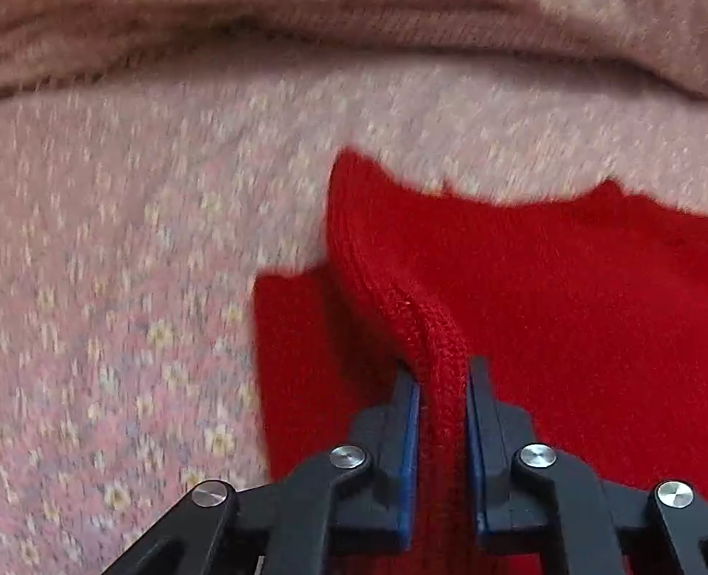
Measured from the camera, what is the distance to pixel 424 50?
280mm

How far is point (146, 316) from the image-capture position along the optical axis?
0.17 meters

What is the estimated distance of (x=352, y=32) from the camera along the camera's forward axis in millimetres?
264

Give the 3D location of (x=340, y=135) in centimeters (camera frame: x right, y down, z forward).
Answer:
(-0.9, -8.1, 23.1)

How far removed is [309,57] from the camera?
0.872 feet

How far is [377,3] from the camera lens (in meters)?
0.24

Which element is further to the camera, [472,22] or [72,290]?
[472,22]

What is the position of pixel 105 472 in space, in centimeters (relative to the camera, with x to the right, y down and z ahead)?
(-9.5, 6.8, 13.7)

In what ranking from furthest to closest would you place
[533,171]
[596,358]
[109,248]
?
[533,171]
[109,248]
[596,358]

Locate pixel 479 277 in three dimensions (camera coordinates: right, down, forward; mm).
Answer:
(51, -4, 176)

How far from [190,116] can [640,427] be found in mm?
270

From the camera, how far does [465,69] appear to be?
275mm

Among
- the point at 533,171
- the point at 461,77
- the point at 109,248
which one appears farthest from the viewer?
the point at 461,77

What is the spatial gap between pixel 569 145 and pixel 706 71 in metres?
0.21

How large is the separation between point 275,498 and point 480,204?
0.17 metres

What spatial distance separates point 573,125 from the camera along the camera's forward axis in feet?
0.85

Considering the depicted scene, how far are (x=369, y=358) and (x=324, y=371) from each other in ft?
0.06

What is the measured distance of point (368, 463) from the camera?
0.256 ft

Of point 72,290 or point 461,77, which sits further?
point 461,77

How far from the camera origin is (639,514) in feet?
0.20

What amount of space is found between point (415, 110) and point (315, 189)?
0.282ft

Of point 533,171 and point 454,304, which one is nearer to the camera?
point 454,304

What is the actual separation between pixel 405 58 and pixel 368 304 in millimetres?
212
